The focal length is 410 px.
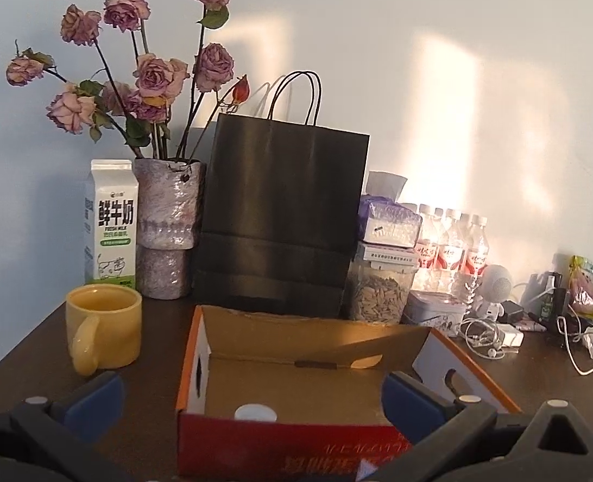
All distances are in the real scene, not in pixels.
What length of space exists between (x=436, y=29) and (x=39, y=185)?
886mm

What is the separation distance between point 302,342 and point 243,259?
0.209 metres

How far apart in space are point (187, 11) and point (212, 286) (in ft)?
1.750

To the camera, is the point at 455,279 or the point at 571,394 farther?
the point at 455,279

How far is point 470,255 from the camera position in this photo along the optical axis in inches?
31.00

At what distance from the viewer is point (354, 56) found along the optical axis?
73.2 cm

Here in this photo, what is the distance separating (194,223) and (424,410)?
601mm

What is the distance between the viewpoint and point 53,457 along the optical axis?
59mm

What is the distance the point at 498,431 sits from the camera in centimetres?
8.1

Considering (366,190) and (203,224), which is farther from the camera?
(366,190)

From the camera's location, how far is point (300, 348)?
0.521m

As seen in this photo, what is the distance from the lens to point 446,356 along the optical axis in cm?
49.5

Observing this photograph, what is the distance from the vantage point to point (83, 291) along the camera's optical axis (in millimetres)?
461

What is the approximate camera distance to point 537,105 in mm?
786

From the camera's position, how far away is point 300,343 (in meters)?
0.519

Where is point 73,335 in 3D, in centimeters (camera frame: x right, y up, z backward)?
(-25.5, -10.6, -40.7)

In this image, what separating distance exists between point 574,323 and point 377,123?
0.668 m

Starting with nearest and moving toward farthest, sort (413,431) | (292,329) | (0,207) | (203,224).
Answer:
(413,431), (292,329), (203,224), (0,207)

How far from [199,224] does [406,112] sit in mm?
457

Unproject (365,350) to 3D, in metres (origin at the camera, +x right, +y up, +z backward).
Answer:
(0.096, -0.149, -0.537)

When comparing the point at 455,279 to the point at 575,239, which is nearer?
the point at 455,279

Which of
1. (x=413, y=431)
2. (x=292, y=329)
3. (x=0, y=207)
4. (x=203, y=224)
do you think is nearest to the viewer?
(x=413, y=431)

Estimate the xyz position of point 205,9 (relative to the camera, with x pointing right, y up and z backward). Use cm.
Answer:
(-11.2, 31.3, -47.1)
